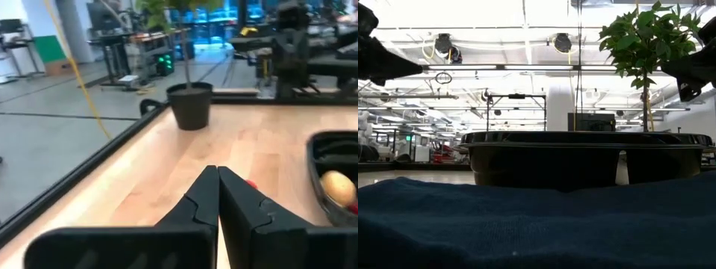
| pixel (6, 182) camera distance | 2.2 m |
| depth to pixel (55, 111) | 3.9 m |
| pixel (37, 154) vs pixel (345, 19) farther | pixel (37, 154) |
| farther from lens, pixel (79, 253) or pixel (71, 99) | pixel (71, 99) |
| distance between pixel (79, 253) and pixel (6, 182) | 2.6 m |
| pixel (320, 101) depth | 0.7 m |
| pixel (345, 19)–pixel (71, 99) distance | 4.3 m |
